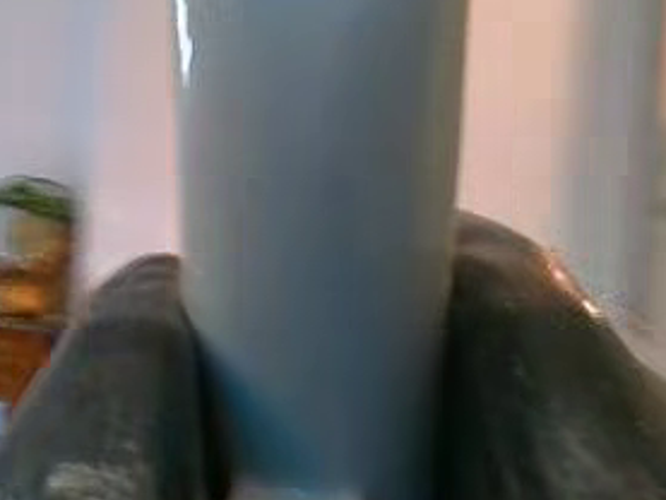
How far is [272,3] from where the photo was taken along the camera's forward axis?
6.7 cm

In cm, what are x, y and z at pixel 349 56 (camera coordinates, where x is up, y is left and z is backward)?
(1.3, -0.1, -6.7)

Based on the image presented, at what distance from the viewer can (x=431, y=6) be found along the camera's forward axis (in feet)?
0.225

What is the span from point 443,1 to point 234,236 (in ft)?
0.071

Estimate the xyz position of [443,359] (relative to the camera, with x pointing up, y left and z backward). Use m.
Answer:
(-0.008, -0.008, -0.075)

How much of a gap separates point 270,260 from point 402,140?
0.48 inches

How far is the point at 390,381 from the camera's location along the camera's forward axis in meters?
0.071

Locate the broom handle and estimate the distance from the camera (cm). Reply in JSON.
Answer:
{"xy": [325, 123], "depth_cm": 6.7}

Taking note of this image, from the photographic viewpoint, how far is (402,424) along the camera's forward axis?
73 mm

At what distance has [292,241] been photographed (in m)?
0.069

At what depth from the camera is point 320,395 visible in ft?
0.231

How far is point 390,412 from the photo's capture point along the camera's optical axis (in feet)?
0.236

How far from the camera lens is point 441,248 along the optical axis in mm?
73
